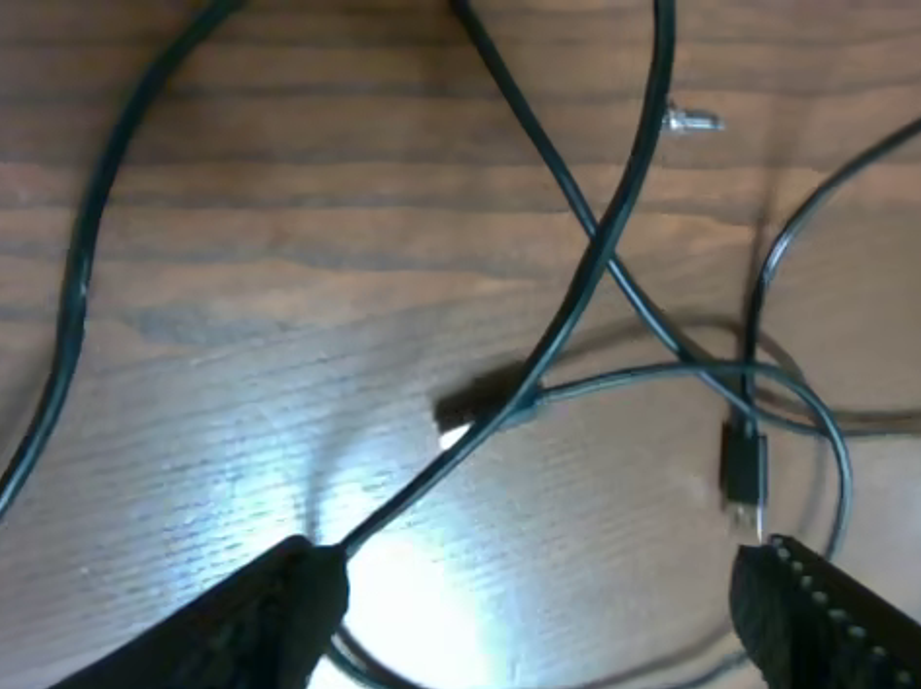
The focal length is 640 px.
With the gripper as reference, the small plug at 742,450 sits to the right.
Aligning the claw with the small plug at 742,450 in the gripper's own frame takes 8 centimeters to the right and 7 centimeters down.
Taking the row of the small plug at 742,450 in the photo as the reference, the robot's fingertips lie below it.
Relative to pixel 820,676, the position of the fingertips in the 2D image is higher.
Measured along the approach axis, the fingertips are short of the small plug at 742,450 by 13 centimeters.
